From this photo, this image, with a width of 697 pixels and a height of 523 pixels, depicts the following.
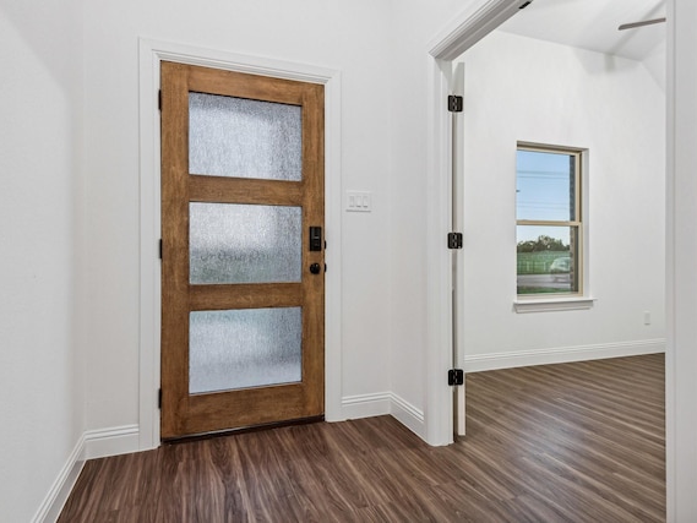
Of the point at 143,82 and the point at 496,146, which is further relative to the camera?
the point at 496,146

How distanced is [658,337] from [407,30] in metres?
4.08

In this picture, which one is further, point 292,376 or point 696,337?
point 292,376

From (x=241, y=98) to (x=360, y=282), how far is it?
1302 millimetres

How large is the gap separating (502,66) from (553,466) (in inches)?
128

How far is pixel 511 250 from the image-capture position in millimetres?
3764

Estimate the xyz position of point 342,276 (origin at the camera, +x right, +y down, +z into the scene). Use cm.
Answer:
(-4, 9, 260)

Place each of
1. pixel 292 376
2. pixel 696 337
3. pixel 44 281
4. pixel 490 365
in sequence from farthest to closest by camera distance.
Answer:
pixel 490 365
pixel 292 376
pixel 44 281
pixel 696 337

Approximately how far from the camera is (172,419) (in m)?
2.27

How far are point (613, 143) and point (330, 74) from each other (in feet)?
10.4

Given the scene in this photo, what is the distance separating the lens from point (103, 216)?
2166 mm

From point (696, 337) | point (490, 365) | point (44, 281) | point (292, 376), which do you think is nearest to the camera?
point (696, 337)

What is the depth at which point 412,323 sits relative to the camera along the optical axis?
96.4 inches

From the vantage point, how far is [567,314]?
397 cm

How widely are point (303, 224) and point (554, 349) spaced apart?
2.83 metres

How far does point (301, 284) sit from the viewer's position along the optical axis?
2523mm

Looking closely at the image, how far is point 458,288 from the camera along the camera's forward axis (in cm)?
229

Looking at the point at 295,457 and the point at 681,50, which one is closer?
the point at 681,50

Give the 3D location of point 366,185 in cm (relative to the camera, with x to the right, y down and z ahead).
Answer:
(12, -49, 267)

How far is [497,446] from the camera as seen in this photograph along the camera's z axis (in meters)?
2.19

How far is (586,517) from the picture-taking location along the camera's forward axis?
5.17 ft

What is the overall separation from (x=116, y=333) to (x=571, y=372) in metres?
3.51

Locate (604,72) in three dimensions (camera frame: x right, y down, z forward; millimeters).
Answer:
(2543, -1871, 4081)
